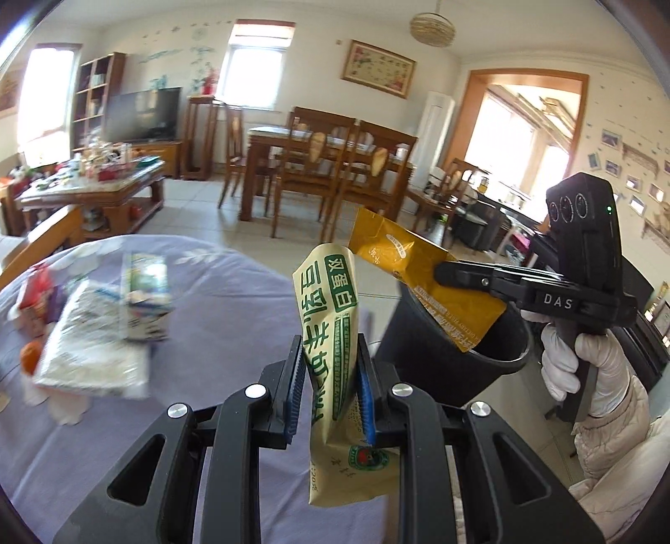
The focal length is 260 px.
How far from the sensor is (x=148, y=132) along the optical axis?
2295mm

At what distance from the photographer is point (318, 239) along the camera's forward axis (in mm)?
1991

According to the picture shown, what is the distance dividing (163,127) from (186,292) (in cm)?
345.2

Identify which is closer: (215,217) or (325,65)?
(215,217)

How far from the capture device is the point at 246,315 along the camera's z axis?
23.8 centimetres

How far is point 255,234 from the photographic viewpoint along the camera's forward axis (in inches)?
72.57

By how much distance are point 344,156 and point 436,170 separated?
2.08m

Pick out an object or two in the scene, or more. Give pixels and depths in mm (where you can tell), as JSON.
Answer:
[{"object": "pale green-printed wrapper", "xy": [331, 335], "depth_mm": 96}, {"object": "lavender-covered counter", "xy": [218, 293], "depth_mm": 254}, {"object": "black bin", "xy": [436, 343]}]

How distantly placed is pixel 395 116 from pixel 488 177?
150.9 cm

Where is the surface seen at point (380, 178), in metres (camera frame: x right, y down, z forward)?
(0.362, -0.746, 1.767)

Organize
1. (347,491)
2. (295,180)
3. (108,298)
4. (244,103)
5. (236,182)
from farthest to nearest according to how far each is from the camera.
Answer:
(244,103) → (236,182) → (295,180) → (108,298) → (347,491)

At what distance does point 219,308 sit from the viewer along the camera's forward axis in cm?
23.8

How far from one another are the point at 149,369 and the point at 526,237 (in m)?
3.57

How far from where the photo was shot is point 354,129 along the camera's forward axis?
1471mm

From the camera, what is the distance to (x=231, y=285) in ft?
0.88

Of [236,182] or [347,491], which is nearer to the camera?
[347,491]

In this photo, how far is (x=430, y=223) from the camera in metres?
3.00

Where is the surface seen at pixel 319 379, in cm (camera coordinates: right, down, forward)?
(-0.4, 3.8, 9.5)
